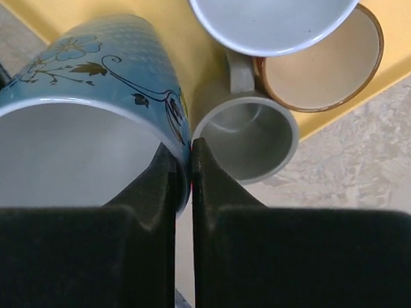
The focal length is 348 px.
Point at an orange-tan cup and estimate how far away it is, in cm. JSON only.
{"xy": [322, 61], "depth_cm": 21.3}
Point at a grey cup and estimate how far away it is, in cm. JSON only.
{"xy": [248, 136], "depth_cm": 24.9}
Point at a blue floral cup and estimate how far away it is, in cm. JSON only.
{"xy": [76, 129], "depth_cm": 17.1}
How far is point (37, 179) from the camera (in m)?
0.15
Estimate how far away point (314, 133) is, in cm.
28.1
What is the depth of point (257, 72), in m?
0.20
